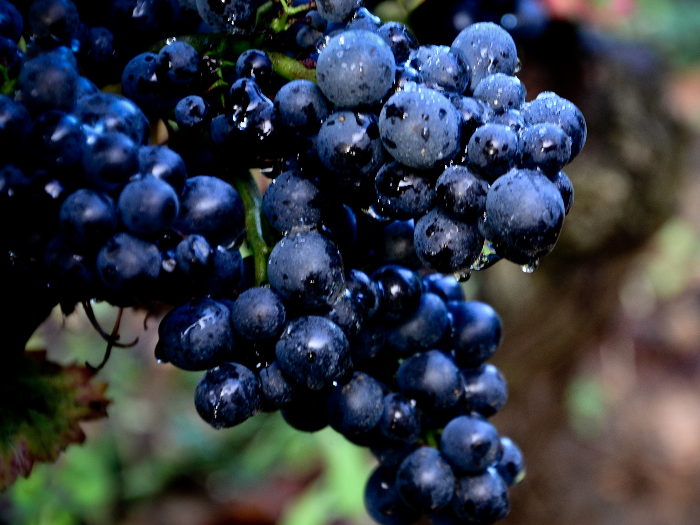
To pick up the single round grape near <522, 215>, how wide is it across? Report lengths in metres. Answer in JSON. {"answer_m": 0.015}
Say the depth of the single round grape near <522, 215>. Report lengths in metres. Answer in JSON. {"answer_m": 0.159}
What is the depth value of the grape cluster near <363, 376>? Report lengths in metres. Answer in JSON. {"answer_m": 0.190}
